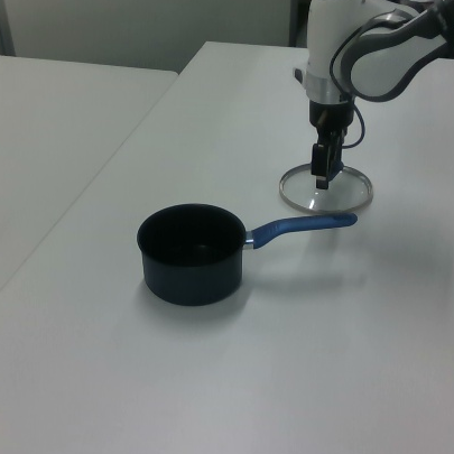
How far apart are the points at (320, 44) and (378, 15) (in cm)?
9.4
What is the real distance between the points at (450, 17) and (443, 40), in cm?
3.2
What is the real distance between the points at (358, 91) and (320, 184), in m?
0.251
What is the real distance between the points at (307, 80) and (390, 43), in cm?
20.4
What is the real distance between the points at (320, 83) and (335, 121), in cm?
7.8
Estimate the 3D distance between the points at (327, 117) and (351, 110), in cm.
4.2
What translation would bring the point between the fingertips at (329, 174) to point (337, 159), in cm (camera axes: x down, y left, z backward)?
-2.9, -2.3, -2.4
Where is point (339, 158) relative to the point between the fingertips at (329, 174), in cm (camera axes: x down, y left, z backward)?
-3.1, -2.4, -2.1
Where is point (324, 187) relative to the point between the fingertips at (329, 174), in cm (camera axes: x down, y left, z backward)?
2.7, 1.9, 4.4
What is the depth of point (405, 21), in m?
1.011
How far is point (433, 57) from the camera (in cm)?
94.1
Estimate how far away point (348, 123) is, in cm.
116.5
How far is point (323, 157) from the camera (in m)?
1.167
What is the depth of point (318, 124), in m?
1.171
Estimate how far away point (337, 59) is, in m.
1.079
